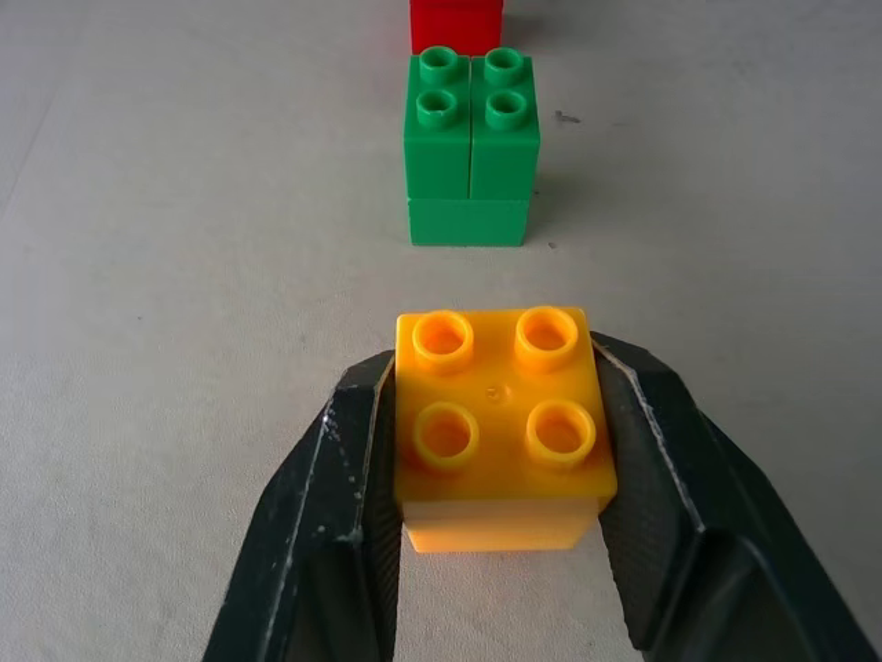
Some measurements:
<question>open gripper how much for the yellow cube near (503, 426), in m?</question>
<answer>Approximately 0.031 m</answer>
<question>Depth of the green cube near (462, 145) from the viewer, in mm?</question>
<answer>Approximately 124 mm</answer>
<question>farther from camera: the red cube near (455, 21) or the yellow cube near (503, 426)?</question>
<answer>The red cube</answer>
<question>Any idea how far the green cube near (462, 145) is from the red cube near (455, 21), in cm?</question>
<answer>Approximately 7.9 cm</answer>
